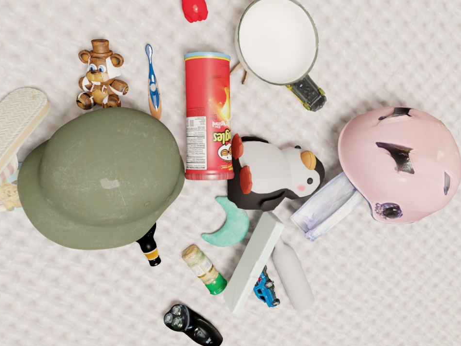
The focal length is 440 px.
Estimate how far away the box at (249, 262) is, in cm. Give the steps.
Edges: (275, 216), (229, 309)
True size ≈ 20.4 cm
Size in the image = √((275 − 229)² + (309 − 216)²) = 104 px
Distance = focal length × true size / size in the image = 440 × 20.4 / 104 = 86.3 cm
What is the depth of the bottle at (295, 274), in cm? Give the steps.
Edges: (278, 240), (307, 309)
True size ≈ 16.0 cm
Size in the image = √((307 − 278)² + (309 − 240)²) = 75 px
Distance = focal length × true size / size in the image = 440 × 16.0 / 75 = 93.9 cm
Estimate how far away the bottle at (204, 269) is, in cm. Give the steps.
Edges: (186, 248), (222, 291)
True size ≈ 11.5 cm
Size in the image = √((222 − 186)² + (291 − 248)²) = 56 px
Distance = focal length × true size / size in the image = 440 × 11.5 / 56 = 90.4 cm
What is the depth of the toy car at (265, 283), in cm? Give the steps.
Edges: (263, 268), (279, 304)
True size ≈ 8.2 cm
Size in the image = √((279 − 263)² + (304 − 268)²) = 39 px
Distance = focal length × true size / size in the image = 440 × 8.2 / 39 = 92.5 cm
